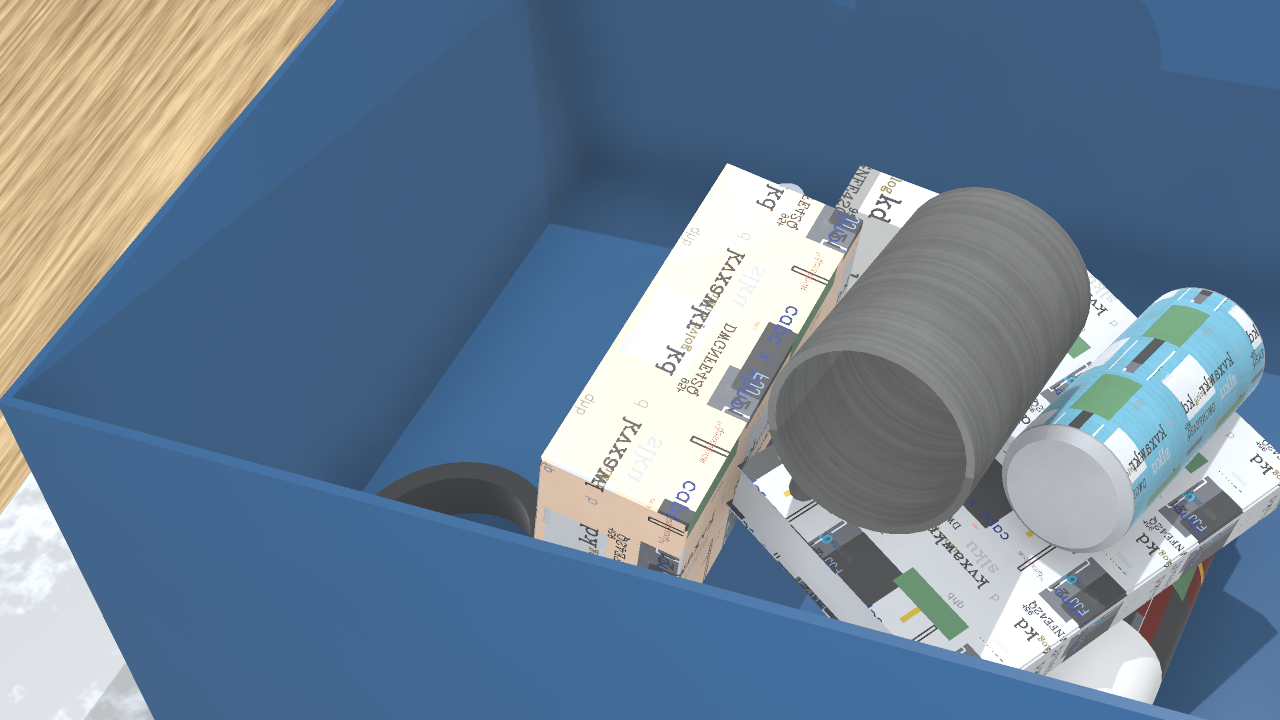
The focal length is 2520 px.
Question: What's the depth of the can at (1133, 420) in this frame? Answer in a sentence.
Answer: The camera's distance to the can at (1133, 420) comes out to 926 millimetres.

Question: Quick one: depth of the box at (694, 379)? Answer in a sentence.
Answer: The estimated depth of the box at (694, 379) from the camera is 947 millimetres.

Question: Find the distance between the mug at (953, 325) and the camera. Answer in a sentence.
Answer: The camera's distance to the mug at (953, 325) comes out to 856 millimetres.

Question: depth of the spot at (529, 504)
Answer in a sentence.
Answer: The camera is separated from the spot at (529, 504) by 1111 millimetres.

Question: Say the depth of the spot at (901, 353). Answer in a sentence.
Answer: The estimated depth of the spot at (901, 353) from the camera is 838 millimetres.

